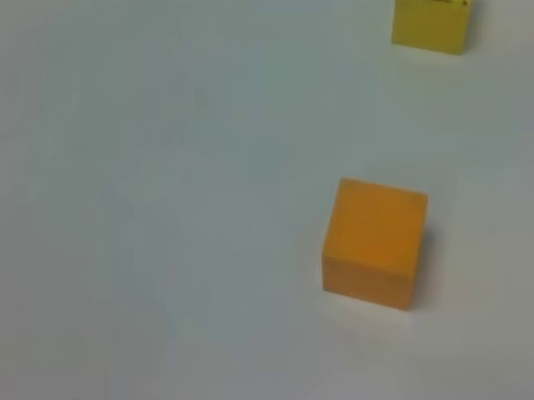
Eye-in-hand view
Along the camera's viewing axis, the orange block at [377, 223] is 35.3 centimeters out.
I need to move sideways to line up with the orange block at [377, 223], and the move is 5.8 centimeters right.
